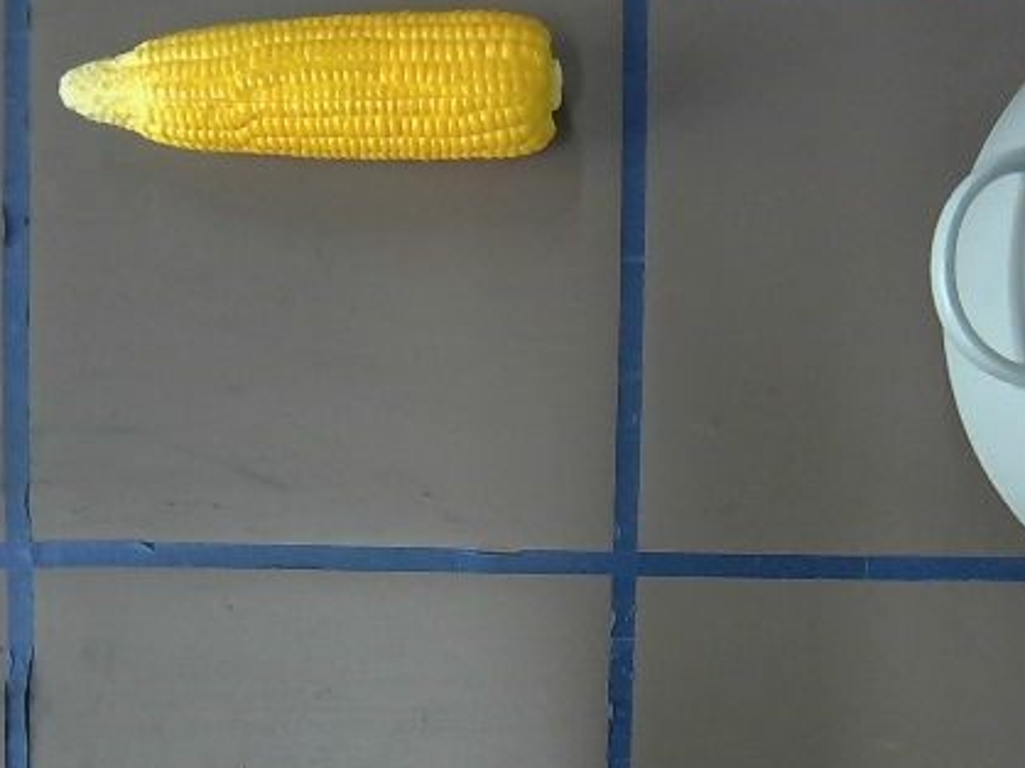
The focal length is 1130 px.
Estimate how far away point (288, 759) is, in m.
0.455
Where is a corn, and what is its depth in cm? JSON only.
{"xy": [386, 82], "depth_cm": 40.1}
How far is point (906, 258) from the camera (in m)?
0.452
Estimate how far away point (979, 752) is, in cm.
46.4
